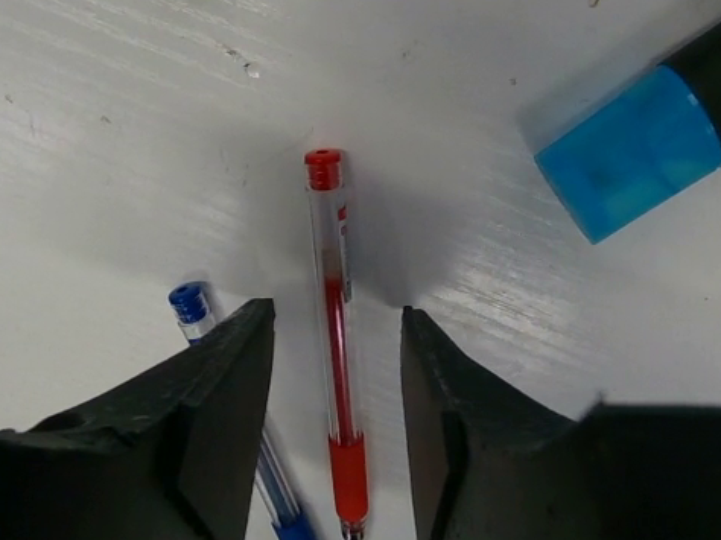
How far into the scene is the red pen located at [329, 251], counting from the camera, in inches? -> 5.7
the depth at the spot at pixel [368, 187], in inches? -> 5.6
how far apart the spot at pixel [346, 520] and the red pen located at [329, 251]
Measure in inches. -> 3.5
Give me the range from the camera to the spot at pixel [183, 195]. Measure in inches. -> 5.6
is the camera less than 8 in away from the spot at pixel [76, 274] -> Yes
Between the spot at pixel [377, 259] and the spot at pixel [72, 276], what's the distance, in inches? -> 3.1
Depth of the spot at pixel [72, 276] from the viewer, in inches? -> 6.0
what is distance of the spot at pixel [422, 215] to the camera
Measure in inches. -> 5.7
